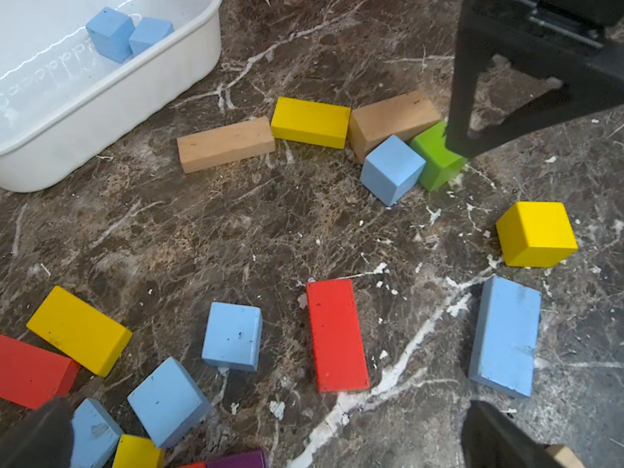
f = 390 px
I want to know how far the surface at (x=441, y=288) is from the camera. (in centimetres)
27.4 centimetres.

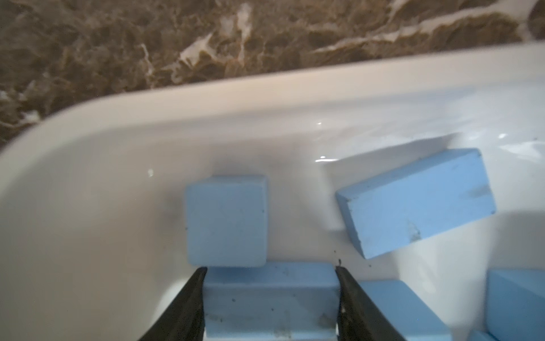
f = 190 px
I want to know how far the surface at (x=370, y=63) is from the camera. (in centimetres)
9.5 centimetres.

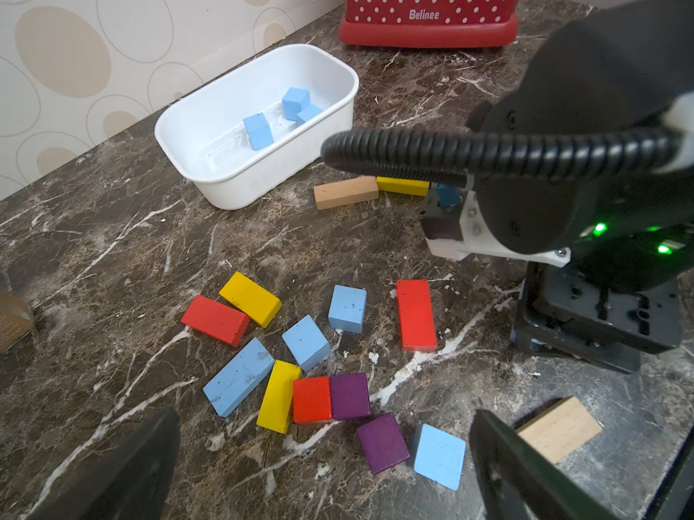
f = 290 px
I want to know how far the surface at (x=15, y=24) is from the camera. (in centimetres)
34.2 centimetres.

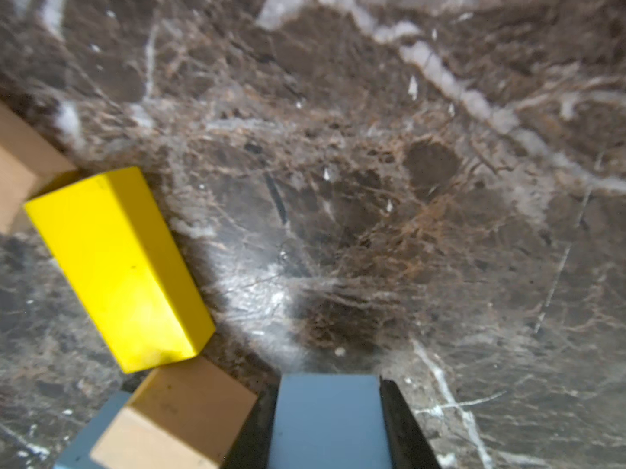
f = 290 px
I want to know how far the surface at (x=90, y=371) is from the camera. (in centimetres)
13.0 centimetres.

